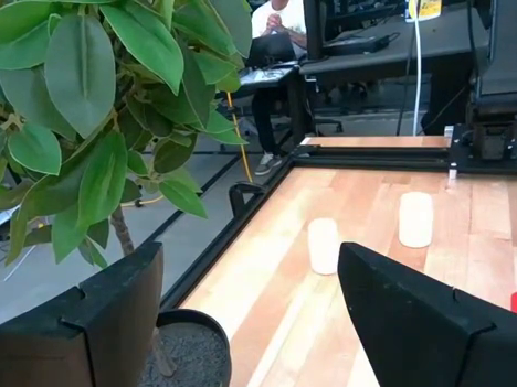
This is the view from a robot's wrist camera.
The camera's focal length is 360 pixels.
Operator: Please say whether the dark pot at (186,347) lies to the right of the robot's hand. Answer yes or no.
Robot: No
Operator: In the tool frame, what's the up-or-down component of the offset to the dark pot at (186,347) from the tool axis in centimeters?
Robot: Down by 19.3 centimeters
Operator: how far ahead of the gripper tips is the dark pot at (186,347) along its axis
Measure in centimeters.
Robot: ~17.9 centimeters
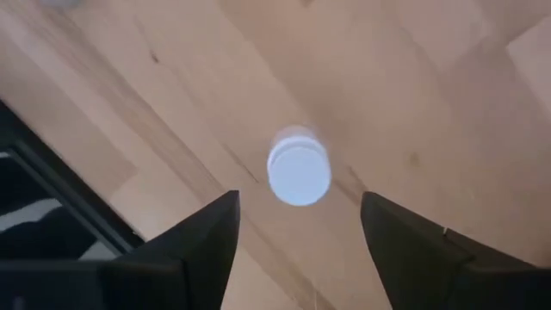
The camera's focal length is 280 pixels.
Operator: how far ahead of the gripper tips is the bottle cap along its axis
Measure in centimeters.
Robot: ~5.1 centimeters
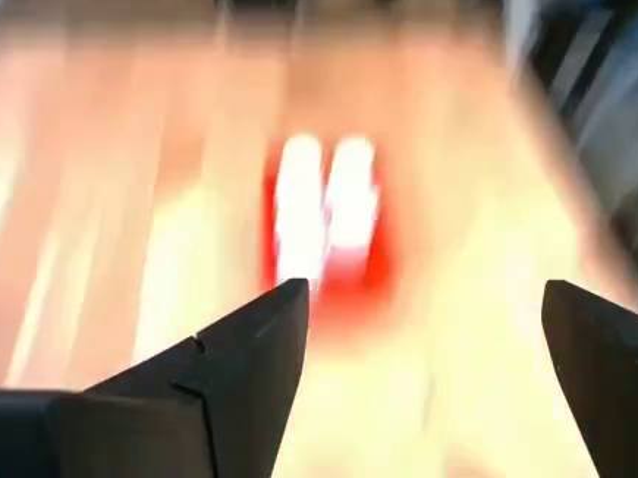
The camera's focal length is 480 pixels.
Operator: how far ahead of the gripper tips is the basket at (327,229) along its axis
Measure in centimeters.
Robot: ~32.5 centimeters
